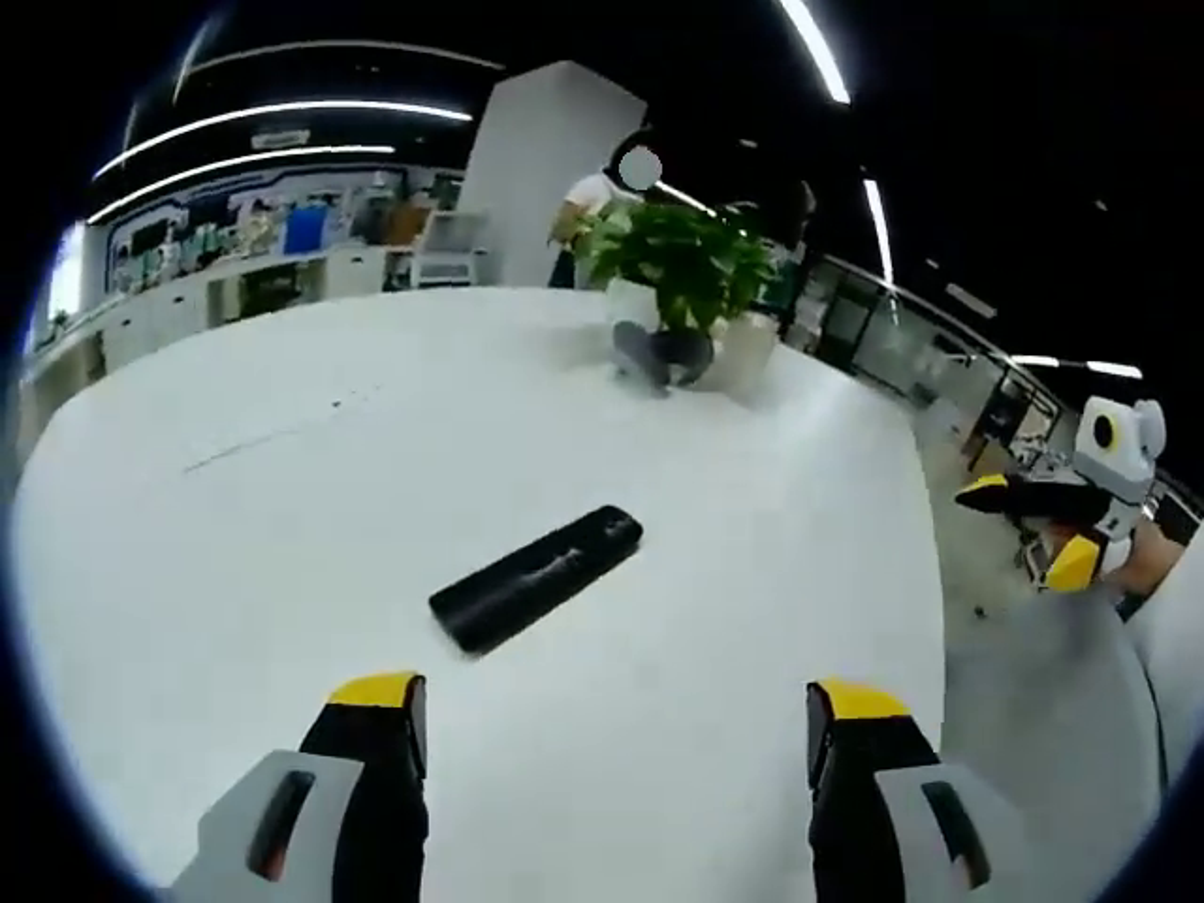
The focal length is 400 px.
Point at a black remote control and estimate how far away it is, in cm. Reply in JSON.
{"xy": [535, 578], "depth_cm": 21.7}
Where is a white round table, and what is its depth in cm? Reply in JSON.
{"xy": [283, 508], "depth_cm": 21.0}
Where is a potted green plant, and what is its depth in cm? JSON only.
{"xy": [680, 264], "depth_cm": 52.6}
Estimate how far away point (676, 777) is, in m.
0.152
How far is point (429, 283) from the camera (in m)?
2.051
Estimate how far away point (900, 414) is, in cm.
106.6
